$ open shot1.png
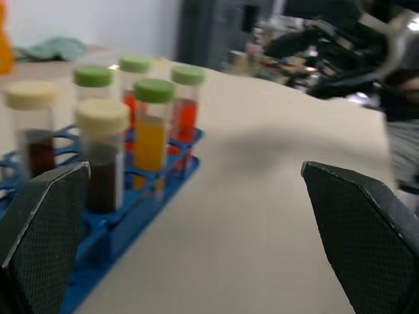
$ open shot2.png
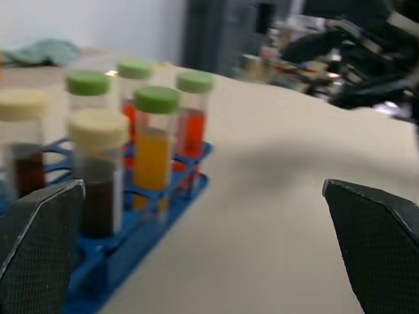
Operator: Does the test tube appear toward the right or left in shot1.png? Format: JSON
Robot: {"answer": "left"}
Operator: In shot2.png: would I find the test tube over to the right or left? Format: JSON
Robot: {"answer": "left"}
